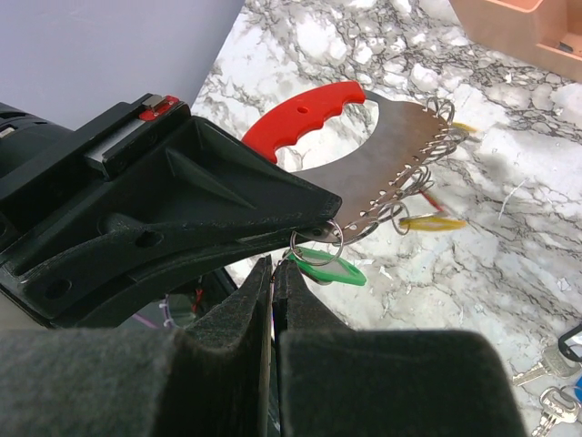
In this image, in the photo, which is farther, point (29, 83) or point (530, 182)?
point (29, 83)

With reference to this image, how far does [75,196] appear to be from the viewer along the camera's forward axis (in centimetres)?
13.4

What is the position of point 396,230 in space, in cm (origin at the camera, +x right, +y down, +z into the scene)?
(11.1, 1.1, 38.0)

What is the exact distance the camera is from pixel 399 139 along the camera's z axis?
20.9 cm

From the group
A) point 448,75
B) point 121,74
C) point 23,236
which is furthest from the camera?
point 121,74

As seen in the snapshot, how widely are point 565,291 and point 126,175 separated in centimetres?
33.2

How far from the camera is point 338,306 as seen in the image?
1.381 ft

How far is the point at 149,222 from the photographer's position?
5.71 inches

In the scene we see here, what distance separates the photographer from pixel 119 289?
0.14 m

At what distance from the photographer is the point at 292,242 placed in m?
0.15

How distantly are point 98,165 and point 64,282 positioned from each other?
4.5 cm

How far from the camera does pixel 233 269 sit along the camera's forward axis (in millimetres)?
546

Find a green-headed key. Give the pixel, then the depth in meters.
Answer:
(329, 269), 0.164 meters

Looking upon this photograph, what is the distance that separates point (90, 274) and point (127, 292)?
21 mm

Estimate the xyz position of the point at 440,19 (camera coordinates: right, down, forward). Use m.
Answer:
(0.160, -0.217, 0.383)

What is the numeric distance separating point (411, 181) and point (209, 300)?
448mm

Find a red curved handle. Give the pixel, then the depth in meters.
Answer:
[309,123], 0.206 meters

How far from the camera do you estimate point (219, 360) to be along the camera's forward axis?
4.3cm

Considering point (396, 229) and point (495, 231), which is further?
point (396, 229)

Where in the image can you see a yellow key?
[432, 221]
